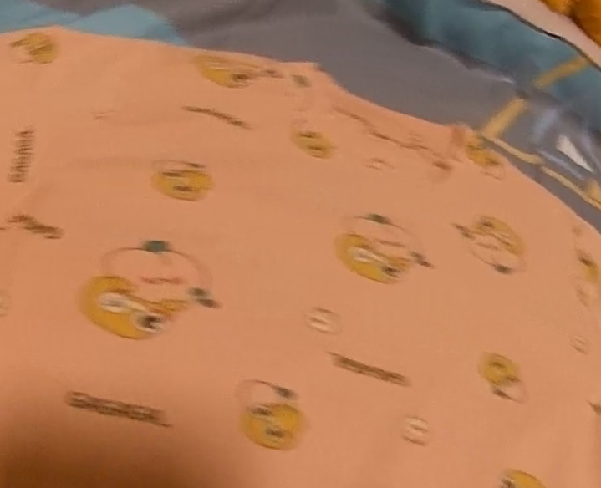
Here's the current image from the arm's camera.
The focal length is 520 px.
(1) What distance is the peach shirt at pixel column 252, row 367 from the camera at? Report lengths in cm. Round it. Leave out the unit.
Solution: 19
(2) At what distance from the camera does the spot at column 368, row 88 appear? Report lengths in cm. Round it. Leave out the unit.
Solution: 35
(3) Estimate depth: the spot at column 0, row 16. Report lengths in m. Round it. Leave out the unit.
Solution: 0.27
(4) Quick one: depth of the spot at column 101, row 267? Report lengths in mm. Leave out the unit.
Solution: 188
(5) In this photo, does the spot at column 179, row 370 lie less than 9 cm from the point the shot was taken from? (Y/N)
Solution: N.
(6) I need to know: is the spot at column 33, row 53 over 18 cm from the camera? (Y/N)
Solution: Y.
